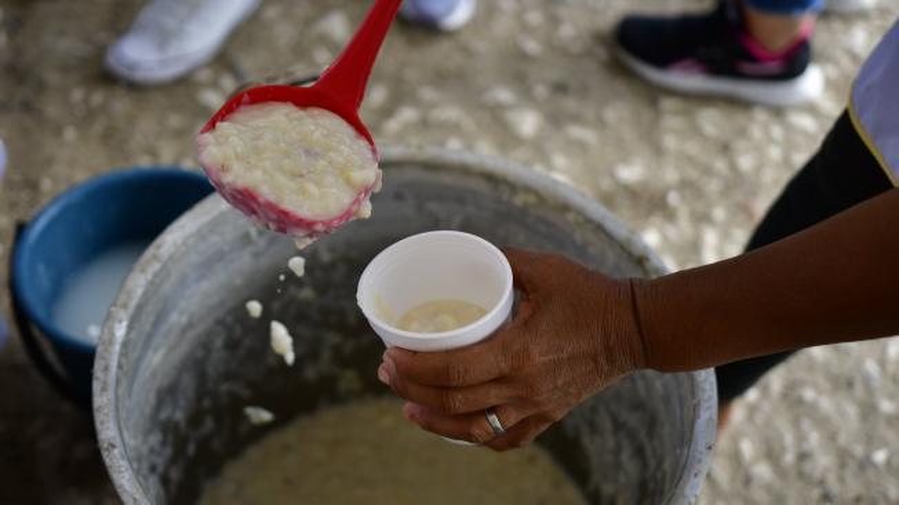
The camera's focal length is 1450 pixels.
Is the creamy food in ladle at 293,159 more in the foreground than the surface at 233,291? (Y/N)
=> Y
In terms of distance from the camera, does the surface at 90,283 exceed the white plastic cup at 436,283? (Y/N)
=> Y
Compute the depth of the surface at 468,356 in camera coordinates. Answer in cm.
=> 77.3
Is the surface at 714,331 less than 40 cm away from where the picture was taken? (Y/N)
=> N
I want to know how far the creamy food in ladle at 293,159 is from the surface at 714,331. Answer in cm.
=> 25.0
